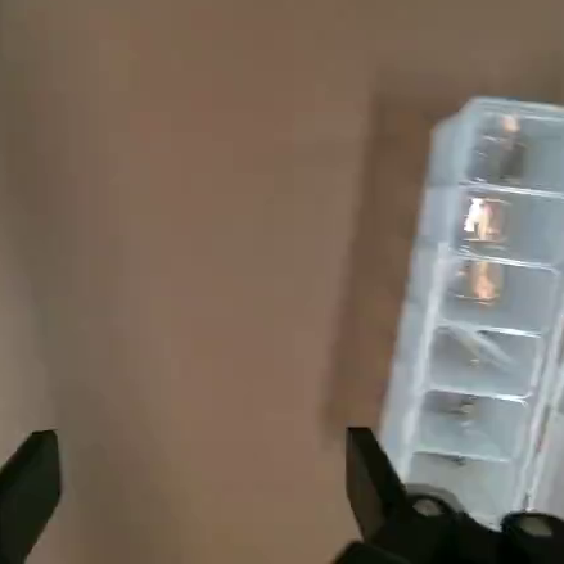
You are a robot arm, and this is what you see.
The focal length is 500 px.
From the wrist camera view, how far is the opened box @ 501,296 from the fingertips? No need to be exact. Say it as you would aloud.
thirty-nine centimetres

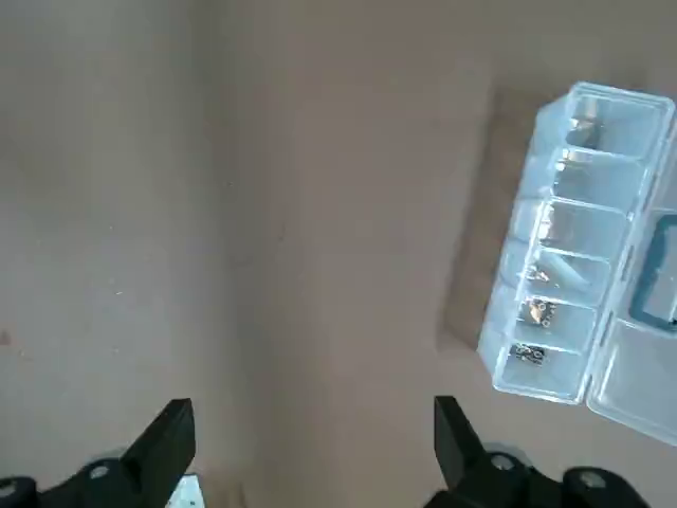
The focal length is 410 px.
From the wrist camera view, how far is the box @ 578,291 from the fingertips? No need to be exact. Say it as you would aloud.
forty-two centimetres

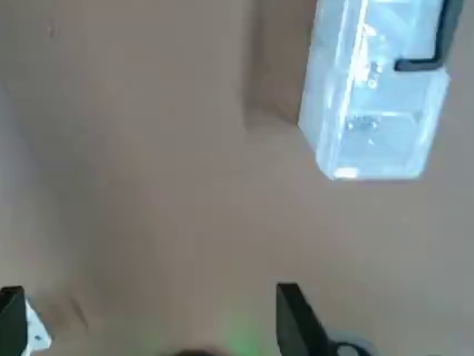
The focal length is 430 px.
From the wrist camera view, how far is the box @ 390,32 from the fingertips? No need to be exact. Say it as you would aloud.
thirty-six centimetres

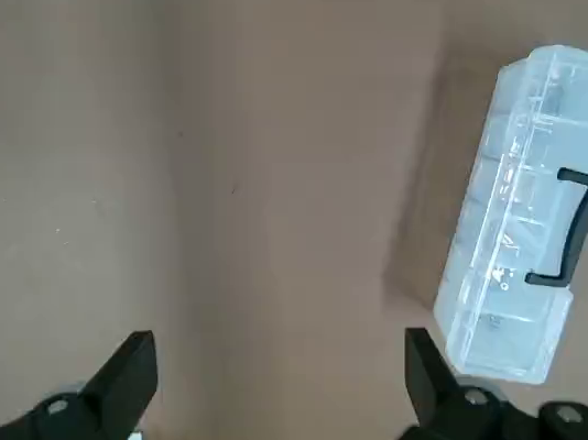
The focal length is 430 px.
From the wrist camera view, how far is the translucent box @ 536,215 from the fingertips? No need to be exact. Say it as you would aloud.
forty centimetres

